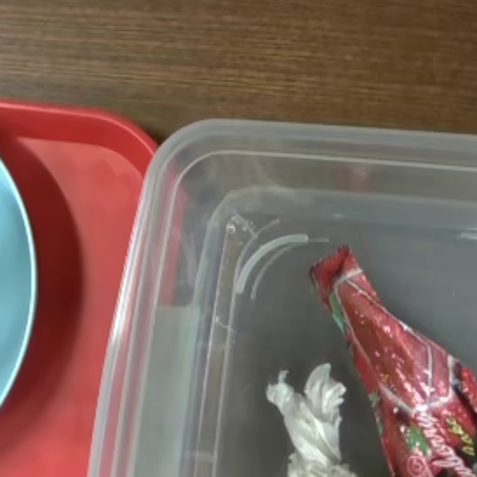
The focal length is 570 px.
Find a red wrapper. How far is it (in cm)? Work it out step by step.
Position in the image: (422, 387)
Edge pixels: (371, 401), (461, 365)
Size in pixels = √((461 - 371)² + (401 - 365)²) = 97 px
True size ≈ 3.7 cm
Distance from the camera = focal length · true size / size in pixels = 570 · 3.7 / 97 = 21.7 cm
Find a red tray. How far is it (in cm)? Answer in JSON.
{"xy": [77, 154], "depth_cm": 26.6}
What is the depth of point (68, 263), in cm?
25.9
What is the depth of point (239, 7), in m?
0.27
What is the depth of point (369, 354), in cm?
22.1
